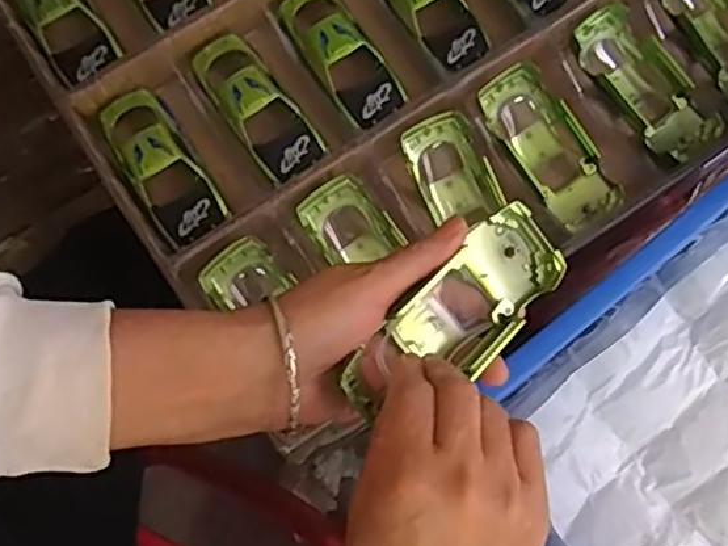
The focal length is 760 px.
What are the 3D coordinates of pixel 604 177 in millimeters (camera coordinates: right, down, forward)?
(181, -72, 555)

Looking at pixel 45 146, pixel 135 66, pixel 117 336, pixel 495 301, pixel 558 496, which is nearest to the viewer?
pixel 117 336

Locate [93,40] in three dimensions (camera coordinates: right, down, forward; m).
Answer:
(-0.203, -0.177, 0.606)

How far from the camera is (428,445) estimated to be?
11.49 inches

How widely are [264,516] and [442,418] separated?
2.301 ft

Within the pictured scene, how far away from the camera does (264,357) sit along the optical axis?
1.103ft

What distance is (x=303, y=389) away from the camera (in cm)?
34.9

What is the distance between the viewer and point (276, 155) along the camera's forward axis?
1.872 feet

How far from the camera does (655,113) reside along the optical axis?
0.579m

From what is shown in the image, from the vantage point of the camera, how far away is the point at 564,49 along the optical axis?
1.865 feet

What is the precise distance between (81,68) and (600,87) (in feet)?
1.298

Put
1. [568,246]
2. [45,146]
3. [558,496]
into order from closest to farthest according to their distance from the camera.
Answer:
[558,496] < [568,246] < [45,146]

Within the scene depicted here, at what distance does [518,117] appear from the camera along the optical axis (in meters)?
0.567

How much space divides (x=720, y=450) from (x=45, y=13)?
1.883 ft

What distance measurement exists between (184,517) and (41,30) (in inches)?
32.71

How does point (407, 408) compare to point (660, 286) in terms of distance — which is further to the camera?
point (660, 286)

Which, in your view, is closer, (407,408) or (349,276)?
(407,408)

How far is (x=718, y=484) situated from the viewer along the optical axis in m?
0.455

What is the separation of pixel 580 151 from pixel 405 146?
137 mm

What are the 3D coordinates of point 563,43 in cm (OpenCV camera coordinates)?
(15.2, -17.5, 56.7)

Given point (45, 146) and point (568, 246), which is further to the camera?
point (45, 146)

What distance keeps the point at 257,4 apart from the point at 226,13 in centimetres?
2.6

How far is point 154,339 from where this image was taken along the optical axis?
1.081 feet
